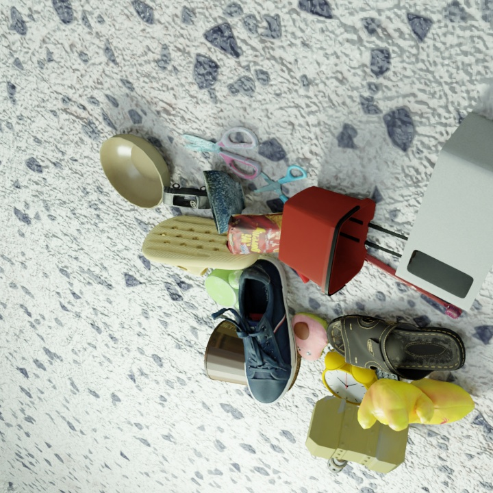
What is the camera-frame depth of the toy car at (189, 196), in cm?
116.0
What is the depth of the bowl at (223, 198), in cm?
110.3
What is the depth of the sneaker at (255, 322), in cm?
117.3
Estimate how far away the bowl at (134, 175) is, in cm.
118.9
